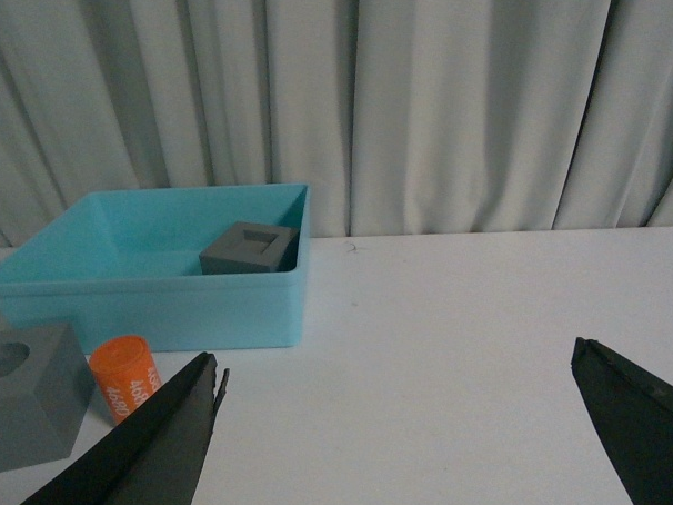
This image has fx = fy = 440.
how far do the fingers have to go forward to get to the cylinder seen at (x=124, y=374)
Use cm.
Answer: 18.2
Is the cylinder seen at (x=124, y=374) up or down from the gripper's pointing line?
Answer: down
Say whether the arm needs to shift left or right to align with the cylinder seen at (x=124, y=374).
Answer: left
